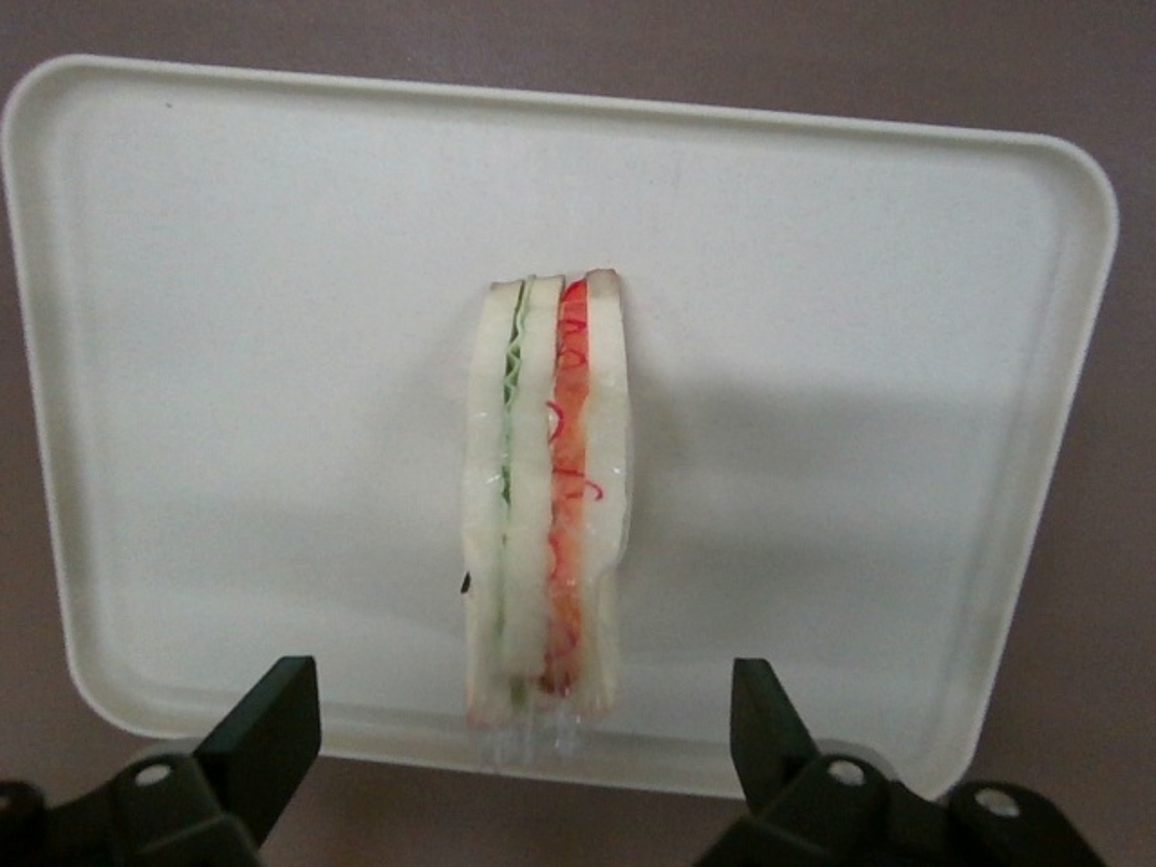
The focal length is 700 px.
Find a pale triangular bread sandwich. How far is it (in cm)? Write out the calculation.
Pixel: (548, 495)
Opposite edges: (461, 496), (631, 496)
Size in the image = 631 − 461 = 170 px
Actual size ≈ 4.8 cm
Depth = focal length × actual size ÷ size in the image = 700 × 4.8 ÷ 170 = 19.8 cm
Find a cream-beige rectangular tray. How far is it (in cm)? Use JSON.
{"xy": [215, 363], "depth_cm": 26.6}
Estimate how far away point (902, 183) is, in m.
0.236
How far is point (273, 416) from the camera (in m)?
0.271
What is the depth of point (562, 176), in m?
0.242
